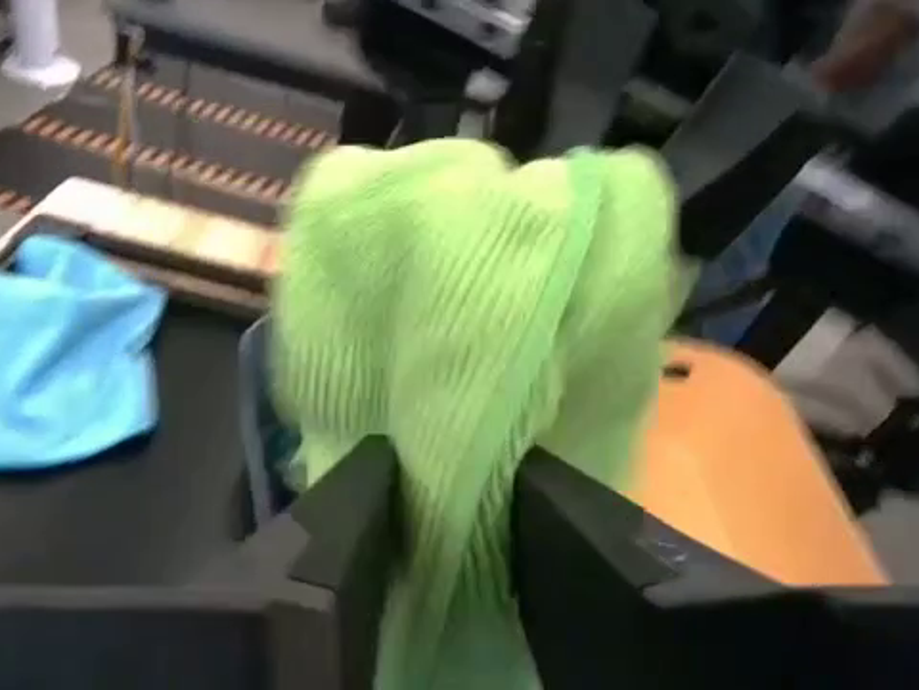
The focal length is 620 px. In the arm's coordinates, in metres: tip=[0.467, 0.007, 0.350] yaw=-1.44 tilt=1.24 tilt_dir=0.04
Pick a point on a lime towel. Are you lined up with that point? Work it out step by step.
Lime towel: pixel (441, 460)
Where the gripper would land if lowered vertically: (445, 459)
Error right in the image ~ -0.006 m
Error up in the image ~ -0.012 m
Image right, in the arm's axes = (cos(yaw), sin(yaw)) = (cos(-1.44), sin(-1.44)) = (0.130, -0.991)
Image up, in the arm's axes = (-sin(yaw), cos(yaw)) = (0.991, 0.130)
Move = error right * image right + error up * image up = -0.006 * (0.130, -0.991) + (-0.012) * (0.991, 0.130) = (-0.013, 0.004) m
Target = tip + move = (0.467, 0.007) + (-0.013, 0.004) = (0.454, 0.011) m
Length of the move = sqrt((-0.013)**2 + 0.004**2) = 0.014 m
Lined up (within 0.02 m)? 0.014 < 0.02, so yes
